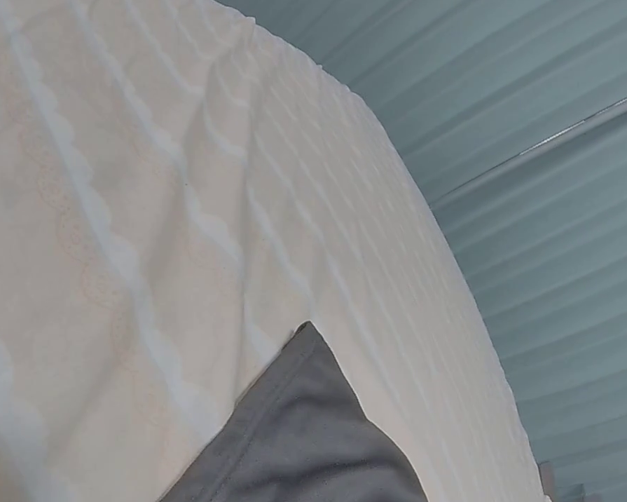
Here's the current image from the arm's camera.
Prompt: I'd like the distance from the camera to the point at (x=494, y=280).
Response: 1.474 m

Prompt: Which one is more distant from the lens: the point at (x=38, y=245) or the point at (x=316, y=153)?
Response: the point at (x=316, y=153)

Prompt: Could you check which is nearer to the camera, the point at (x=305, y=327) or the point at (x=79, y=161)?
Response: the point at (x=79, y=161)

Prompt: How far is the point at (x=169, y=58) from me, looking through this camera?
Response: 0.331 m

Prompt: Tell me how far into the scene the point at (x=301, y=340) sits, measured from the camera.
Response: 0.230 m

Prompt: Measure how far the point at (x=316, y=153) and the point at (x=38, y=245) are from each other.
Response: 0.421 m

Prompt: Based on this photo, what's the distance between the point at (x=79, y=161) and the point at (x=169, y=58)?
Response: 0.208 m

